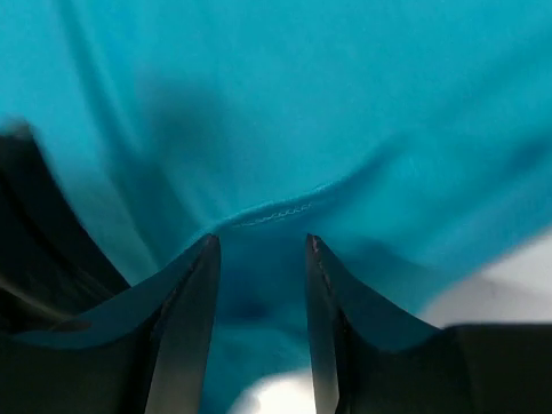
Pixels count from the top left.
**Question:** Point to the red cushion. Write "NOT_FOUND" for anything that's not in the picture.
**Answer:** NOT_FOUND

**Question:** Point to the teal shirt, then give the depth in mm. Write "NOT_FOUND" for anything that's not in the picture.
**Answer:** x=280, y=216, 213mm

